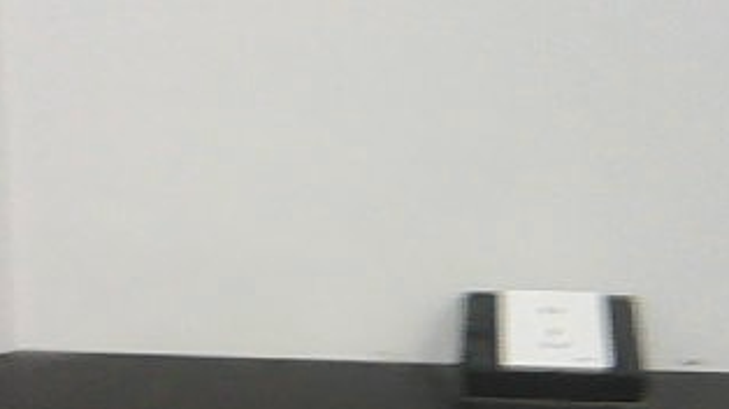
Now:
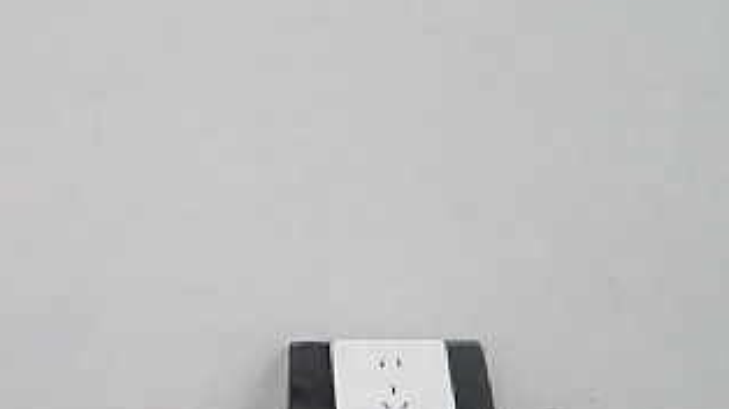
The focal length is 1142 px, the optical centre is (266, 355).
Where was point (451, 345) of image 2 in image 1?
[606, 298]
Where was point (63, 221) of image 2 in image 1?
[279, 185]
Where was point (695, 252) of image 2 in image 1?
out of view
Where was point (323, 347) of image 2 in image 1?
[493, 296]
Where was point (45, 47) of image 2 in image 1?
[272, 41]
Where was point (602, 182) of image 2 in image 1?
out of view
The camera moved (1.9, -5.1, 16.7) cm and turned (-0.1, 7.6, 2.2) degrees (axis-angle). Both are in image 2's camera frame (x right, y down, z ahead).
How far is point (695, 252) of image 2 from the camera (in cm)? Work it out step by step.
Same point in image 1: out of view, so can't triangulate
Estimated depth ≈ 85.2 cm
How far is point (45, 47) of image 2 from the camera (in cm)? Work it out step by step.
Same point in image 1: (272, 41)
Lens distortion: small
With the camera's turn undone = (272, 41) rotated by (0.1, -7.6, -2.2) degrees = (107, 39)
Shift in x = 107 − 45 = 62 px
Pixels from centre = 107 − 266 = -159 px
Depth = (focal length × move right − pixels from centre × move ahead) / shift = (1142 × 1.9 − (-159) × 16.7) / 62 = (2169.8 − (-2655.3)) / 62 = 4825.1 / 62 = 77.8 cm
